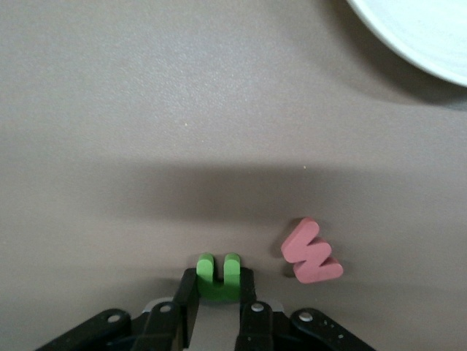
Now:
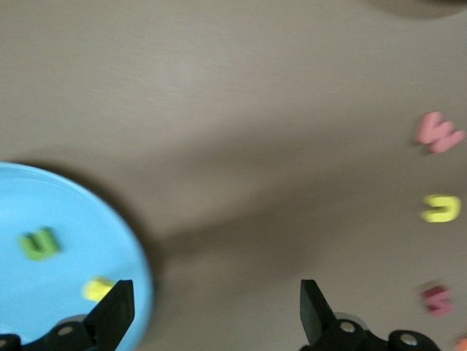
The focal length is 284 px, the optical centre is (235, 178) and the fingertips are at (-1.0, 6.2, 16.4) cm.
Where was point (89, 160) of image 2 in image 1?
out of view
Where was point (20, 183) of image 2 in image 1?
out of view
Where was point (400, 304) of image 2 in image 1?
out of view
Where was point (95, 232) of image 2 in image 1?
out of view
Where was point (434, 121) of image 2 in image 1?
[309, 234]
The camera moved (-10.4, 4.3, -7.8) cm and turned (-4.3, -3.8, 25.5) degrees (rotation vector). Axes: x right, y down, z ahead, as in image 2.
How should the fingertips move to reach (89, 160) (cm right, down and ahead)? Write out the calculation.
Match in image 1: out of view, so can't triangulate
Depth ≈ 21.9 cm
Right of the camera = (x - centre x) · depth / focal length = (89 - 235) · 21.9 / 284 = -11.3 cm
Down from the camera = (y - centre y) · depth / focal length = (160 - 178) · 21.9 / 284 = -1.4 cm
Offset = (right, down, depth) - fingertips = (-11.3, -1.4, 21.9) - (-1.0, 6.2, 16.4) = (-10.3, -7.6, 5.5) cm
Between the fingers? no
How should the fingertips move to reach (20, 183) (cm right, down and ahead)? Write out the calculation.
Match in image 1: out of view, so can't triangulate
Depth ≈ 21.2 cm
Right of the camera ≈ -16.3 cm
Down from the camera ≈ 0.4 cm
Offset = (right, down, depth) - fingertips = (-16.3, 0.4, 21.2) - (-1.0, 6.2, 16.4) = (-15.3, -5.8, 4.8) cm
Between the fingers? no
